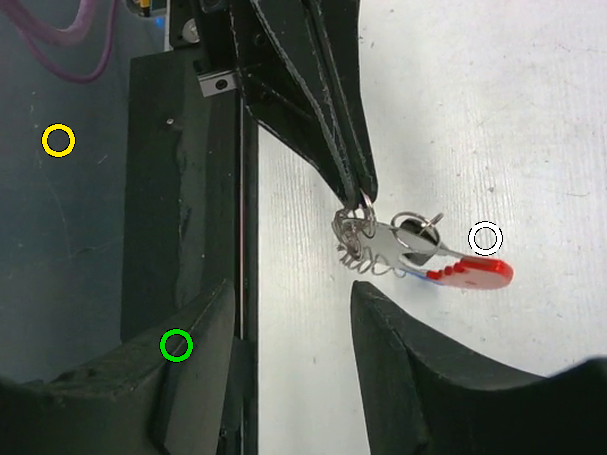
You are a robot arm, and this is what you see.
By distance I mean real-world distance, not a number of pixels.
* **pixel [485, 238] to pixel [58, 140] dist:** 49.3 centimeters.
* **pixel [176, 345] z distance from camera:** 8.9 centimeters.
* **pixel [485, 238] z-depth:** 39.5 centimeters.
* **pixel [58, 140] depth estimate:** 53.7 centimeters.
